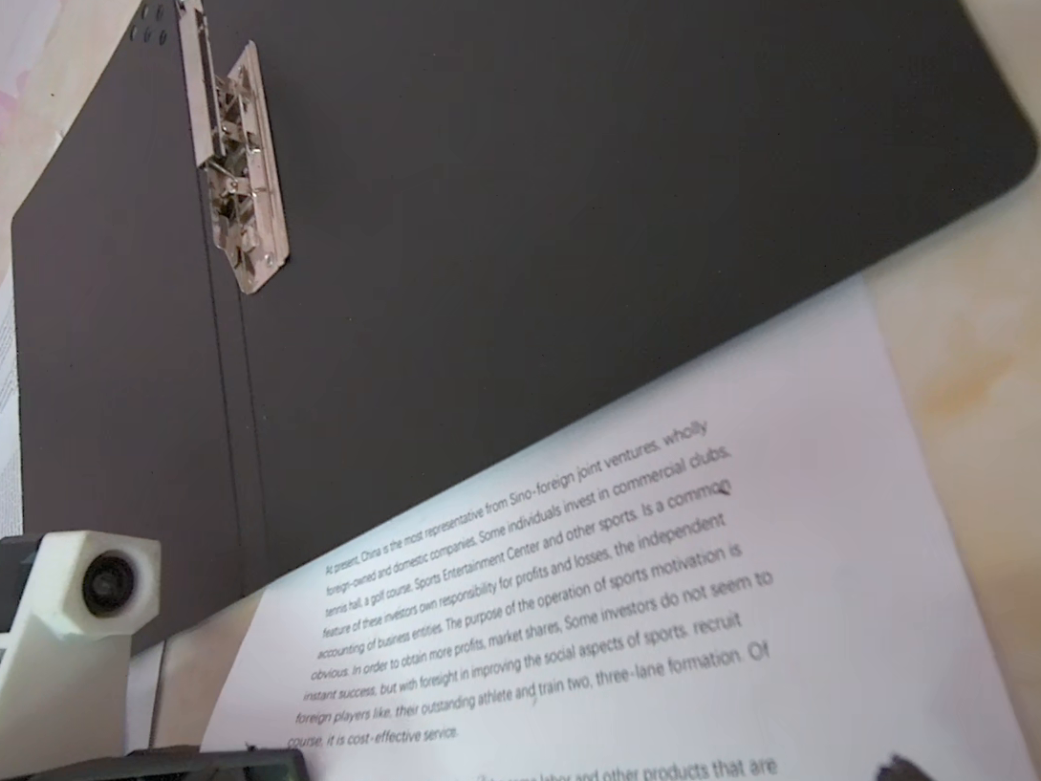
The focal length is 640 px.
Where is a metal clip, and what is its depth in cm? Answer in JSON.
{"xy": [252, 246], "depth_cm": 24.9}
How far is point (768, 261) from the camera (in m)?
0.131
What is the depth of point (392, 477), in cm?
19.4
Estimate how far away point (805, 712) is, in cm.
12.2
